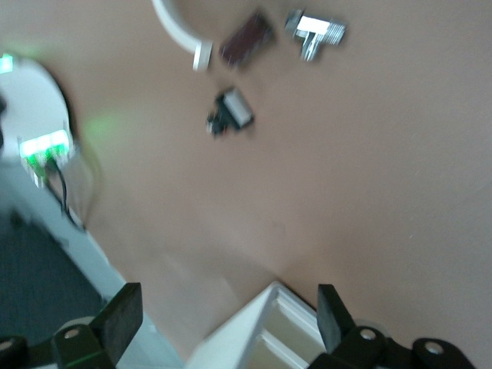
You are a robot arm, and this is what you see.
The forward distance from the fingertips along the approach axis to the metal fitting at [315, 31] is 14.5 cm.
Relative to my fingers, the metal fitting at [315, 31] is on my right.
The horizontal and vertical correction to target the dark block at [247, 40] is 0.9 cm right and 20.6 cm up.
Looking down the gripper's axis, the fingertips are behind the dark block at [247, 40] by 17.3 cm.
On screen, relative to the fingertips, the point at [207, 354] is lower.
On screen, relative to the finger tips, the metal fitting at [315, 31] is higher.
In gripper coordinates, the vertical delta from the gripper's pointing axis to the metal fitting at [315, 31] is 20.4 cm up.
